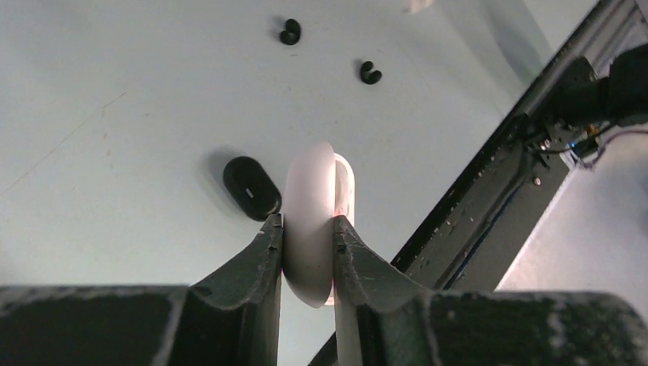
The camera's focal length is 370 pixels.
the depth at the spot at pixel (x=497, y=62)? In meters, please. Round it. 0.52 m, roughly.
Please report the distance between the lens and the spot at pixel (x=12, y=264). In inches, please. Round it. Roughly 11 in.
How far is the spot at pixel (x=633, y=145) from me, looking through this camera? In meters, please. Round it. Estimated at 0.64 m.
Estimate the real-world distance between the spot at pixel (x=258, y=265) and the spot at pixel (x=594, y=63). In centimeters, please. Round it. It comes to 72 cm.
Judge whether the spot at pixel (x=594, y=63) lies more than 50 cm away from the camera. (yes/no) Yes
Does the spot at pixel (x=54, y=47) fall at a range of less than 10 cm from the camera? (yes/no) No
